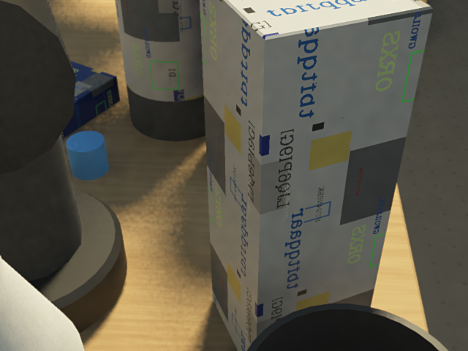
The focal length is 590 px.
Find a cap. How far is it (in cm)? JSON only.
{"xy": [88, 155], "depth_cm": 45.8}
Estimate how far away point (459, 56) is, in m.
1.940
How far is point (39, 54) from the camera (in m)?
0.253
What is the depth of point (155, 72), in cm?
47.4
